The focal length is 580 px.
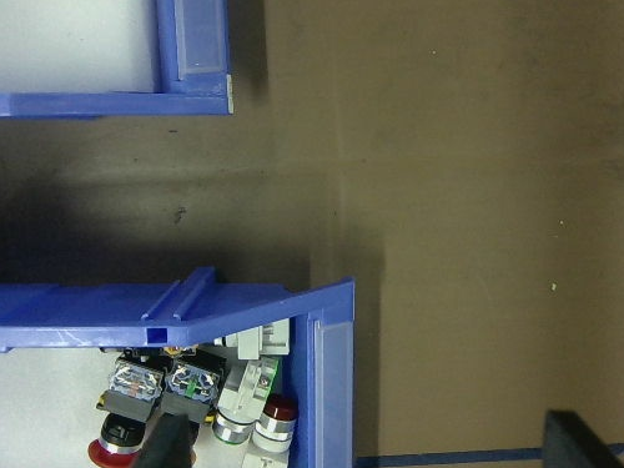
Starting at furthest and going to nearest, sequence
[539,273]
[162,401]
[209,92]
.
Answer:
1. [539,273]
2. [162,401]
3. [209,92]

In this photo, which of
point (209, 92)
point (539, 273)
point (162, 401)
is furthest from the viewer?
point (539, 273)

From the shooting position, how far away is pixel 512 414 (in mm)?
458

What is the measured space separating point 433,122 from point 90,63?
0.803 feet

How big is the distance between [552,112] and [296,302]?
23.4cm

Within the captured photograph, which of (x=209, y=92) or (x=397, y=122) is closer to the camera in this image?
(x=209, y=92)

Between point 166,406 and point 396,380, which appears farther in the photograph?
point 396,380

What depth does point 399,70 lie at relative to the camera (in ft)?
1.35

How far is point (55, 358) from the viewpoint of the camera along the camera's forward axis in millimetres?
430

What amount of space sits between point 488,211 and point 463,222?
0.066 ft

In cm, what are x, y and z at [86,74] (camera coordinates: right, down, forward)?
(-15.6, -11.1, 39.9)

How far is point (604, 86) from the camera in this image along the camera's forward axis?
0.41 m

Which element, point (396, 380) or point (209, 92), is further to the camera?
point (396, 380)

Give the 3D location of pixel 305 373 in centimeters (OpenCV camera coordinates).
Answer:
(-0.4, 9.2, 38.4)

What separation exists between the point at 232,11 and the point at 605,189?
303mm

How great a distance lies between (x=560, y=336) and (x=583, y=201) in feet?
0.35

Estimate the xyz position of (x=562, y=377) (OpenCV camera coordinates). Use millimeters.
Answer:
(196, 113, 452)

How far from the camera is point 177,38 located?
34.6 cm

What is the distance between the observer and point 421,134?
0.42 metres

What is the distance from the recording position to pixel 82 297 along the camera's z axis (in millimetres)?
392

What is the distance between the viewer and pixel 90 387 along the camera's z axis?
0.43 metres

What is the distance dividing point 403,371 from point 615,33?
29.5cm

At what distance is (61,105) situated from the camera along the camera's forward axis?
304 millimetres
